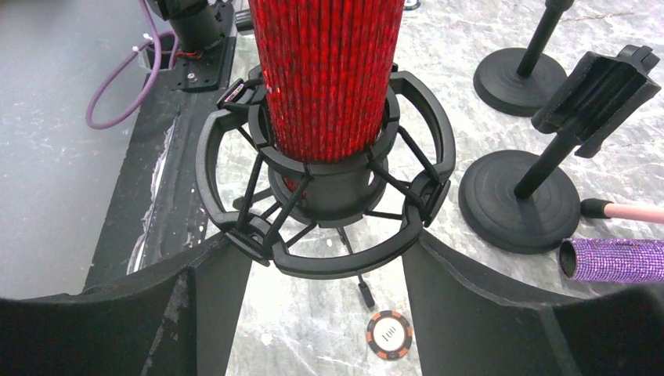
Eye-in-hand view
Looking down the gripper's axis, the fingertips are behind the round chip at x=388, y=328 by 16mm.
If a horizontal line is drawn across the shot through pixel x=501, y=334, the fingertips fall above it.
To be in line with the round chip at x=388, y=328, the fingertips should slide 50mm right.
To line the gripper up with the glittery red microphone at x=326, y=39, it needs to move 3mm right.
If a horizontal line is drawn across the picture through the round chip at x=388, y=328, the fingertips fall above it.
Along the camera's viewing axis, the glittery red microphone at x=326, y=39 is 75mm out.
